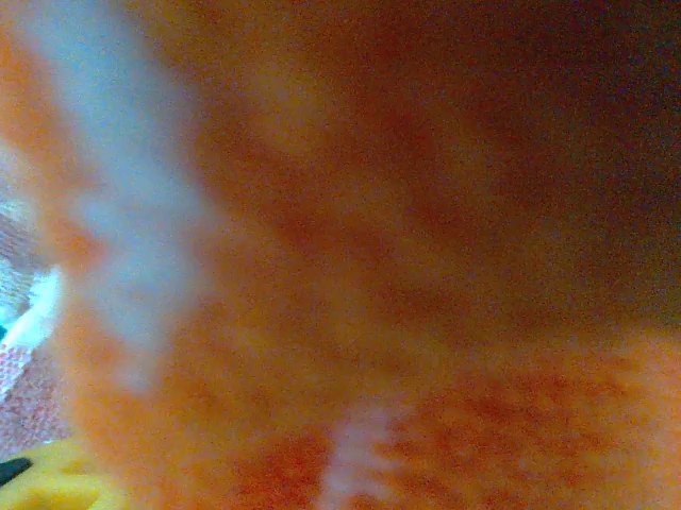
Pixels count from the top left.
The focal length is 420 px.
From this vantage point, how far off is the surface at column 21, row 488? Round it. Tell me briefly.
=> Looks like 2 inches.
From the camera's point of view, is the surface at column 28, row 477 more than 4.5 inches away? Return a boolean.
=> false
